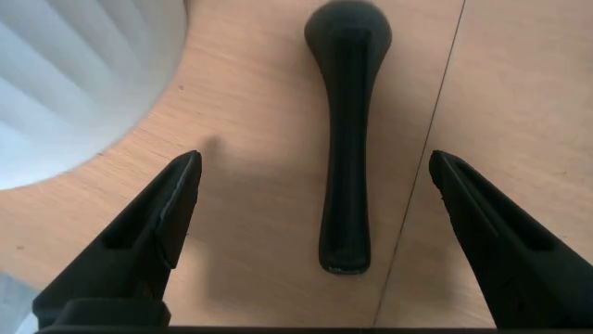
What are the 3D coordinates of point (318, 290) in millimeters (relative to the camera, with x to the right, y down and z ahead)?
(10, 51, 124)

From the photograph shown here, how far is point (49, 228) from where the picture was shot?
0.13 meters

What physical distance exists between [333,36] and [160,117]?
91 millimetres

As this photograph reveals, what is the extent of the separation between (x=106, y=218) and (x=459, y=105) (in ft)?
0.56

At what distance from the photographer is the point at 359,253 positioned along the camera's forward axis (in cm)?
11.8

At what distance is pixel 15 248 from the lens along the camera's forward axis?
0.13 m

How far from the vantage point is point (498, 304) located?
0.268ft

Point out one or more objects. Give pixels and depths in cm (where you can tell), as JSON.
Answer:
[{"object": "black utensil handle", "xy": [347, 139], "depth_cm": 13.2}, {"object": "holder", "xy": [83, 74]}]

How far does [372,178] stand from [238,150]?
0.201 feet

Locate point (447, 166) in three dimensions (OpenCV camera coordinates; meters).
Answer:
(0.056, 0.000, 0.110)

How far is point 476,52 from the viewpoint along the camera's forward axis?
0.16 m

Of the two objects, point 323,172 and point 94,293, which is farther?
point 323,172

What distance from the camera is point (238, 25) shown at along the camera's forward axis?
16.6 cm

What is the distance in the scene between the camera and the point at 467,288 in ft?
0.39

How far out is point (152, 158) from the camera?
0.456ft

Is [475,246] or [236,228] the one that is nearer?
[475,246]

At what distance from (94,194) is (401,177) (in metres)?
0.14

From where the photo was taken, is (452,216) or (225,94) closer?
(452,216)
